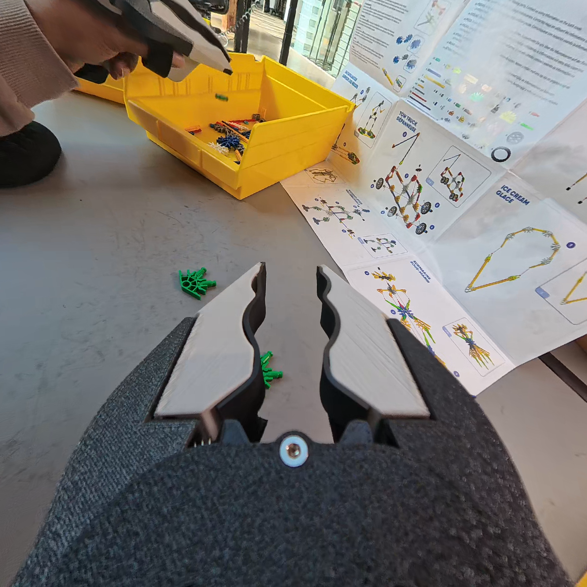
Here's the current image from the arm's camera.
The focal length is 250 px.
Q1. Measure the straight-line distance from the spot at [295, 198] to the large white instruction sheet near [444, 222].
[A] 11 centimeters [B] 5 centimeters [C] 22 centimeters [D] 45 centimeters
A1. [C]

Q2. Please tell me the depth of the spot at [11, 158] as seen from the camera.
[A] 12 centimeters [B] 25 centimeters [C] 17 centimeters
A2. [B]

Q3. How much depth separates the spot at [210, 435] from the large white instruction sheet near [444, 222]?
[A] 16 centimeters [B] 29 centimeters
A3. [B]

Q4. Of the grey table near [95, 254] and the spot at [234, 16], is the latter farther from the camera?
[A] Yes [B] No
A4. [A]

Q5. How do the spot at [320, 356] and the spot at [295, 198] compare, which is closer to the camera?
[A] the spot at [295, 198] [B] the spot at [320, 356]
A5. [B]

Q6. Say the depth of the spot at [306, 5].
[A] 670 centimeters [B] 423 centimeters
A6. [B]

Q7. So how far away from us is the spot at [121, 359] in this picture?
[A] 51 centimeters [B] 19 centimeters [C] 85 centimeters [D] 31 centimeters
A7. [B]

